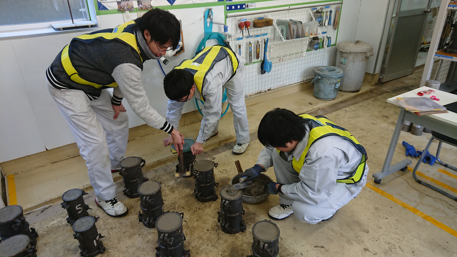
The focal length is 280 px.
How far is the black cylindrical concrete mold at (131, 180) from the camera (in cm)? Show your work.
Edges: (133, 156), (133, 198)
Actual size ≈ 33.5 cm
Size in pixels = 198 − 156 = 42 px
Depth = focal length × actual size / size in pixels = 280 × 33.5 / 42 = 223.3 cm
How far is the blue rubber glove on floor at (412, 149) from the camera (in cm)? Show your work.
Edges: (403, 141), (415, 156)
Actual size ≈ 19.4 cm
Size in pixels = √((415 − 403)² + (156 − 141)²) = 19 px
Depth = focal length × actual size / size in pixels = 280 × 19.4 / 19 = 285.9 cm
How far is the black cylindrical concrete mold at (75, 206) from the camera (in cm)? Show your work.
Edges: (72, 189), (72, 225)
Actual size ≈ 25.1 cm
Size in pixels = 225 − 189 = 36 px
Depth = focal length × actual size / size in pixels = 280 × 25.1 / 36 = 195.2 cm
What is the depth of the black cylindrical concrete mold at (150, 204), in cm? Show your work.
Edges: (150, 180), (151, 228)
Actual size ≈ 32.9 cm
Size in pixels = √((151 − 150)² + (228 − 180)²) = 48 px
Depth = focal length × actual size / size in pixels = 280 × 32.9 / 48 = 191.9 cm
